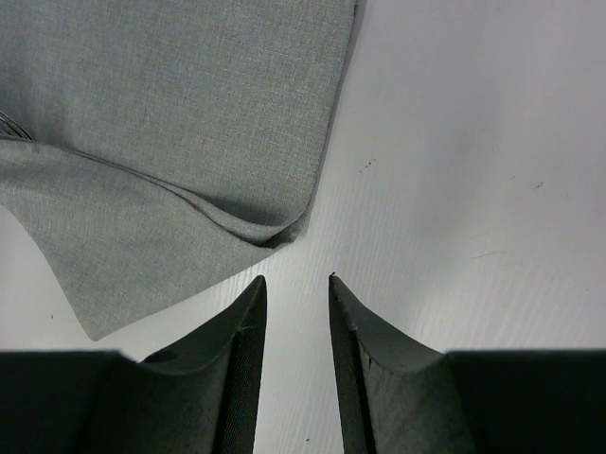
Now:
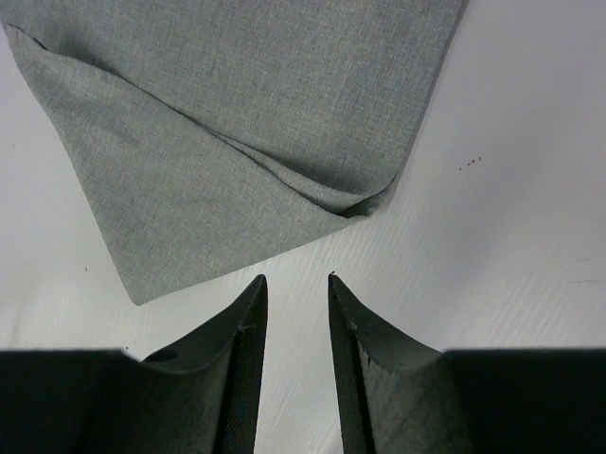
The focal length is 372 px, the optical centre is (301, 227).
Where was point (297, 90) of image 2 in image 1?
[219, 131]
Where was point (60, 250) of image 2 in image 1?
[19, 297]
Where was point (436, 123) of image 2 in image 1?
[339, 150]
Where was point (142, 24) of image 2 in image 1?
[81, 84]
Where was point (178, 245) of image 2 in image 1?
[127, 282]
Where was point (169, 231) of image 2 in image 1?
[118, 269]
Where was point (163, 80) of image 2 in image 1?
[102, 132]
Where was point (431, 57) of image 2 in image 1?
[327, 94]
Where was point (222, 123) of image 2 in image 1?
[157, 166]
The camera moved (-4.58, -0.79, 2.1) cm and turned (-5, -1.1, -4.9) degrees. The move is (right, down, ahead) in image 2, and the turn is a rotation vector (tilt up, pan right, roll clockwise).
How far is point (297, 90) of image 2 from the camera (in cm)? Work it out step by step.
Same point in image 1: (219, 131)
Lens distortion: small
Corrected for the turn = (219, 131) rotated by (5, 1.1, 4.9) degrees = (234, 89)
Shift in x = 234 − 297 = -63 px
Pixels from centre = 234 − 301 = -67 px
Depth = (focal length × move right − pixels from centre × move ahead) / shift = (372 × (-4.58) − (-67) × 2.1) / (-63) = (-1703.76 − (-140.7)) / (-63) = -1563.06 / (-63) = 24.8 cm
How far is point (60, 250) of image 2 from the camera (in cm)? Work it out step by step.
Same point in image 1: (19, 297)
Lens distortion: small
Corrected for the turn = (19, 297) rotated by (5, 1.1, 4.9) degrees = (29, 240)
Shift in x = 29 − 60 = -31 px
Pixels from centre = 29 − 301 = -272 px
Depth = (focal length × move right − pixels from centre × move ahead) / shift = (372 × (-4.58) − (-272) × 2.1) / (-31) = (-1703.76 − (-571.2)) / (-31) = -1132.56 / (-31) = 36.5 cm
